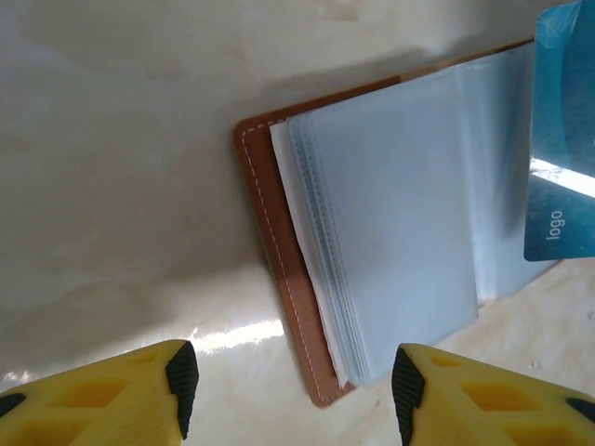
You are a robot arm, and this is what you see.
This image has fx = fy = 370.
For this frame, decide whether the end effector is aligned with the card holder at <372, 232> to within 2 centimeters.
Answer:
nope
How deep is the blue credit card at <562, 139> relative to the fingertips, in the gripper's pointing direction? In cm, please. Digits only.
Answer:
5
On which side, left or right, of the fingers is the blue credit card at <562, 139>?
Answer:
right
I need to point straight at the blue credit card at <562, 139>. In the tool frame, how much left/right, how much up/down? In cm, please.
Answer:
right 9, then up 5
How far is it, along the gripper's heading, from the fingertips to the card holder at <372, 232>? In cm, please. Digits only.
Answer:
3
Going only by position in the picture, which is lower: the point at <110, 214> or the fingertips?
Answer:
the fingertips
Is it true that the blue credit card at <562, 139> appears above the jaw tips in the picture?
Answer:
yep
